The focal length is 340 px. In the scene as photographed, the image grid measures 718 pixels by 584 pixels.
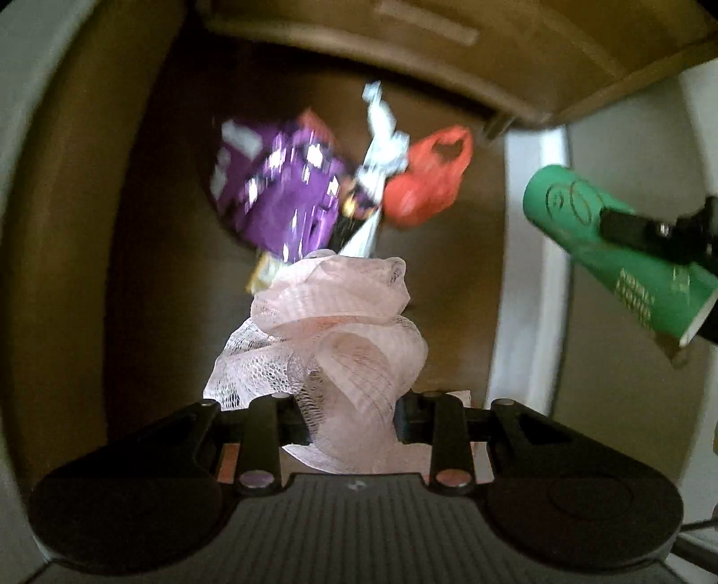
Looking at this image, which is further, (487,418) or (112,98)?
(112,98)

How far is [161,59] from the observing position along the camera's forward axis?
0.706ft

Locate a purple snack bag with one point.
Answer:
[282, 198]

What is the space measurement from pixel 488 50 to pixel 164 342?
534mm

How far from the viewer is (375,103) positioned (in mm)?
424

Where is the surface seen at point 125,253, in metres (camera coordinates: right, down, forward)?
(-0.308, -0.059, 0.368)

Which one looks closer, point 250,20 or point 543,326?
point 250,20

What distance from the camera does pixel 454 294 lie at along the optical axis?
0.512 meters

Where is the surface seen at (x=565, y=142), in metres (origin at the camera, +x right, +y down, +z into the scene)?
(0.336, -0.252, 0.431)

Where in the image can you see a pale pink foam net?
(332, 341)

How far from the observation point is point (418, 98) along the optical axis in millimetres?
460

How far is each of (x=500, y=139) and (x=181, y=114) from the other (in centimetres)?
51.3

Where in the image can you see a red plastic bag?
(426, 180)

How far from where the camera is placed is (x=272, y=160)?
0.334 metres

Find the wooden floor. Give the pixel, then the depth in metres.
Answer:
(148, 250), 0.379 metres

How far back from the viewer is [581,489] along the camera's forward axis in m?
0.049

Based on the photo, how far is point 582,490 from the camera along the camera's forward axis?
1.89 inches

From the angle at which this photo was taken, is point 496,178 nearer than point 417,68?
No

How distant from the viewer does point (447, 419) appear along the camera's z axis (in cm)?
8.6

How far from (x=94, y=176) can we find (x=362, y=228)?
1.018ft

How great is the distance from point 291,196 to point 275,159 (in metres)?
0.045
